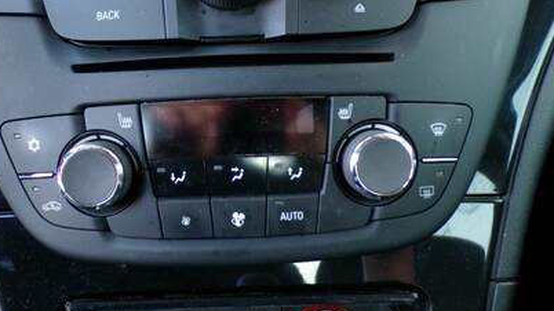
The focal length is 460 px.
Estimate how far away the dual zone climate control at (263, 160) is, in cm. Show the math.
Edges: (9, 160), (458, 160)
Real span ≈ 18.8 cm
Span in the image = 458 - 9 = 449 px
Depth = focal length * real span / span in the image = 460 * 18.8 / 449 = 19.3 cm
